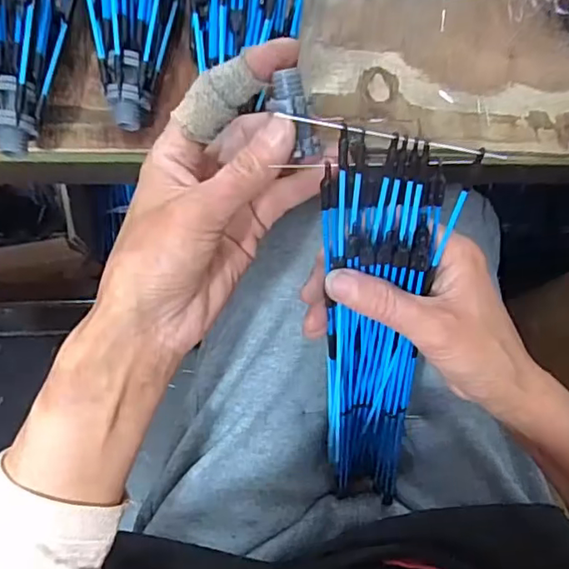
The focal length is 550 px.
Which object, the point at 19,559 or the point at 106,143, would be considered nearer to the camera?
the point at 19,559

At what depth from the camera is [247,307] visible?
0.400 meters

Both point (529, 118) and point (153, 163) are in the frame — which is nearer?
point (153, 163)

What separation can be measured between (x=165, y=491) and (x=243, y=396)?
9.6 centimetres

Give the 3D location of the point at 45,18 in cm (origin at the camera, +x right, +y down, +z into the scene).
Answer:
(-12.8, -14.2, 33.4)

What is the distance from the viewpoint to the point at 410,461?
417mm

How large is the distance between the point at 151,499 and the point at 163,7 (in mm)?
331

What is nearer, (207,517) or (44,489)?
(44,489)

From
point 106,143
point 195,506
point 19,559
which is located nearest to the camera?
point 19,559

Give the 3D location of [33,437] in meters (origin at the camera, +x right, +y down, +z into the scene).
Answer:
(-0.123, 0.077, 0.279)

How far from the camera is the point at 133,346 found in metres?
0.270

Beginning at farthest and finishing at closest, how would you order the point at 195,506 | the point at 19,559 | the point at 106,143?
1. the point at 195,506
2. the point at 106,143
3. the point at 19,559

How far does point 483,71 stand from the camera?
0.366 metres

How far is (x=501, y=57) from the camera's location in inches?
14.50

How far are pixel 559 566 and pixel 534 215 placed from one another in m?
0.625

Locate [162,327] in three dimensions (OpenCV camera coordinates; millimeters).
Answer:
(-58, 22, 272)

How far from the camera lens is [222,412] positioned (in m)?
0.400

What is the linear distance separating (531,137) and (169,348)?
26.1 cm

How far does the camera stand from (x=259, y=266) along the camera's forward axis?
0.397 m

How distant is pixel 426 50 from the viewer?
368 mm

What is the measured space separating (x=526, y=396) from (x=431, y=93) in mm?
199

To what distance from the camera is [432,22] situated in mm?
372

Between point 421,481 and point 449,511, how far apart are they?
3.1 centimetres
